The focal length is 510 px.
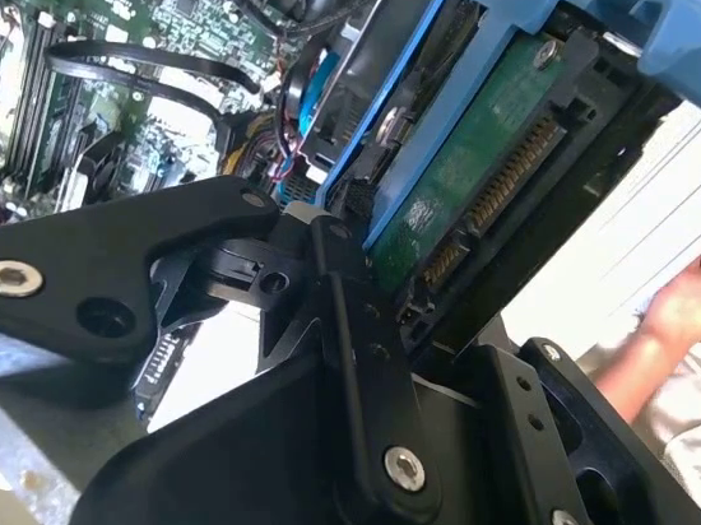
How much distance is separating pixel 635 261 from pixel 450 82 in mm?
409

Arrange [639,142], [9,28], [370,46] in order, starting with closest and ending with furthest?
[639,142], [370,46], [9,28]

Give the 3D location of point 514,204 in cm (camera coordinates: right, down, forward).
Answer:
(3.1, -1.1, 9.2)

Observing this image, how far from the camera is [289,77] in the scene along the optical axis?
0.27 meters

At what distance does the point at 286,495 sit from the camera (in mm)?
62

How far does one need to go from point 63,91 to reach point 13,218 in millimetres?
147

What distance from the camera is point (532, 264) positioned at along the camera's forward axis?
9.6 centimetres

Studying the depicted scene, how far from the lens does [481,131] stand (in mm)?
103

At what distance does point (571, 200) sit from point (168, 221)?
0.07m

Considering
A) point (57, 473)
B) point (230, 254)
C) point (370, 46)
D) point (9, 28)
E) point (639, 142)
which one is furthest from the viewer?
point (9, 28)

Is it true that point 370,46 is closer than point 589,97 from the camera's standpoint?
No

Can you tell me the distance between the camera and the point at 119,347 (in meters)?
0.06

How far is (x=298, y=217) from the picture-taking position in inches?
4.71

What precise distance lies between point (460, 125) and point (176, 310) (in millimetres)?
72

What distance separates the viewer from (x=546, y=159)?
0.286 feet

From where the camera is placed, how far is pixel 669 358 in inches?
23.24

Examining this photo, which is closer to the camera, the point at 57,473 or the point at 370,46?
the point at 57,473

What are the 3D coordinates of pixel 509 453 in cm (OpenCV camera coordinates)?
(2.5, 3.0, 8.0)

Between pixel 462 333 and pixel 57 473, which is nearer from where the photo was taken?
pixel 57 473

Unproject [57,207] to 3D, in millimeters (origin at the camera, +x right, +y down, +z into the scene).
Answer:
(-201, -38, 352)

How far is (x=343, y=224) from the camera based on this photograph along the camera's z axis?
12.1 centimetres

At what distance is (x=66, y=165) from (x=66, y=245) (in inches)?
15.17

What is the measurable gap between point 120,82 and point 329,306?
0.576 ft
